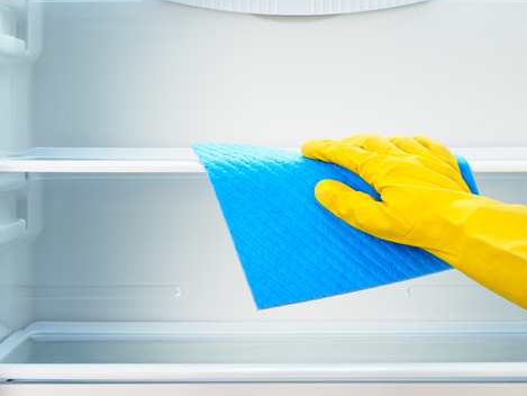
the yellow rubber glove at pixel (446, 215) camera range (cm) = 70.0
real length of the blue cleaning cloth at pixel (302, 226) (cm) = 18.0
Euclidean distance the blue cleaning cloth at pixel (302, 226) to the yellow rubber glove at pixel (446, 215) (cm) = 9.9
